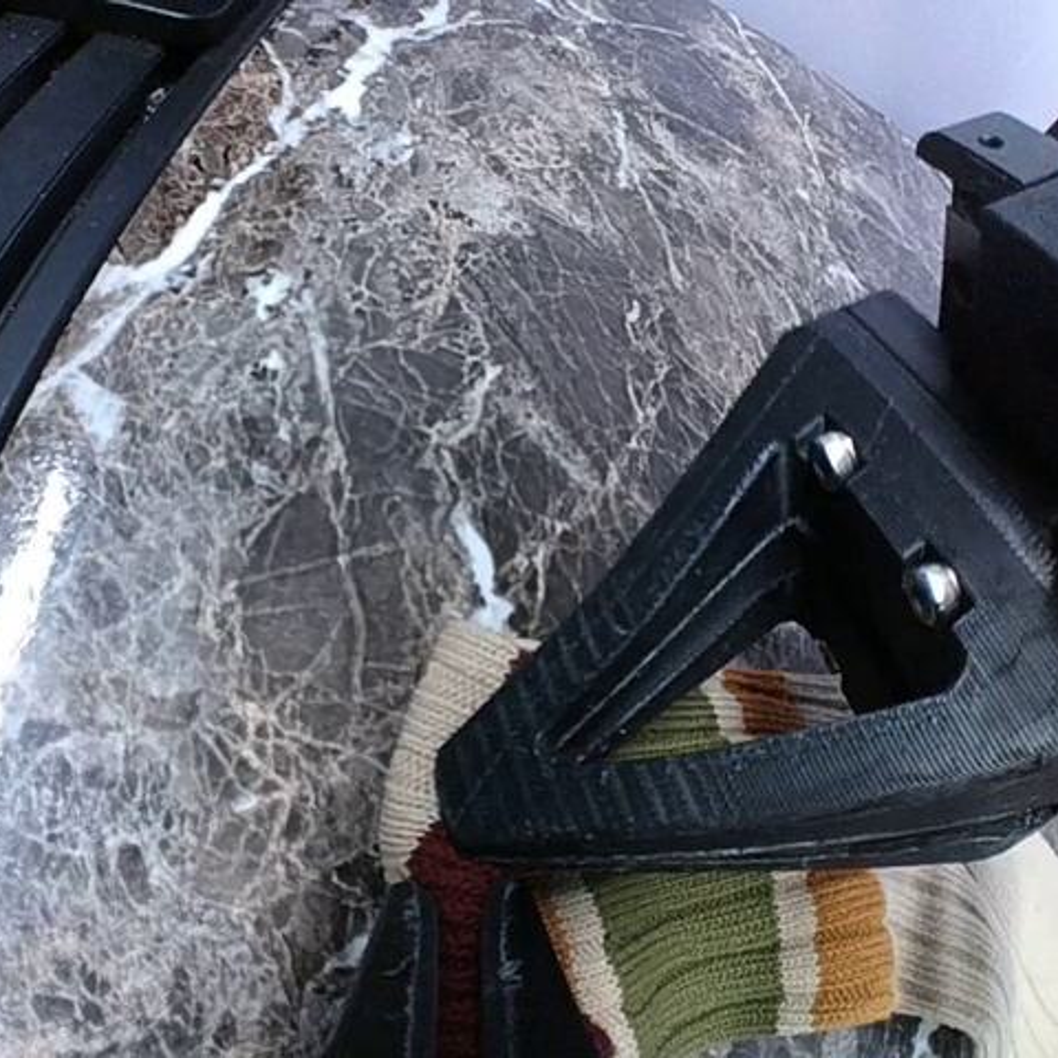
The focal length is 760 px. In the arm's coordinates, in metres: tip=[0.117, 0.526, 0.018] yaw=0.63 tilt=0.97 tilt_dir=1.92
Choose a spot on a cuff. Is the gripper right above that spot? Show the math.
Cuff: at (721, 955)
Going straight down, the gripper lands at: (459, 913)
Offset right in the image ≈ 0.042 m
Offset up in the image ≈ -0.011 m
Image right, in the arm's axes = (cos(yaw), sin(yaw)) = (cos(0.63), sin(0.63)) = (0.808, 0.589)
Image up, in the arm's axes = (-sin(yaw), cos(yaw)) = (-0.589, 0.808)
Move = offset right × image right + offset up × image up = 0.042 × (0.808, 0.589) + (-0.011) × (-0.589, 0.808) = (0.040, 0.016) m
Goal = tip + move = (0.117, 0.526) + (0.040, 0.016) = (0.157, 0.542) m
Distance to move = √(0.040² + 0.016²) = 0.043 m
Lined up (within 0.02 m)? 0.043 ≥ 0.02, so no
